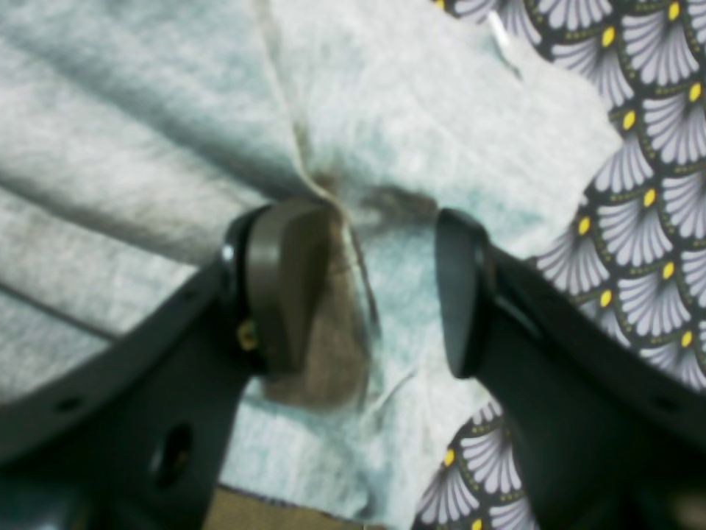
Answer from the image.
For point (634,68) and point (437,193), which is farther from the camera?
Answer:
Point (634,68)
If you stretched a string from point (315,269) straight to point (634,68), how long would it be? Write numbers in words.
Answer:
Thirteen centimetres
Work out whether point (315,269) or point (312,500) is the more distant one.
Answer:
Point (312,500)
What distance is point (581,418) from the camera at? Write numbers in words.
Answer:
Six centimetres
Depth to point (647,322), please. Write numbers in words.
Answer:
Fourteen centimetres
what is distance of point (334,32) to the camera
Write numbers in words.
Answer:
Ten centimetres
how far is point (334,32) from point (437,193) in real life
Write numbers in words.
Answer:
Five centimetres
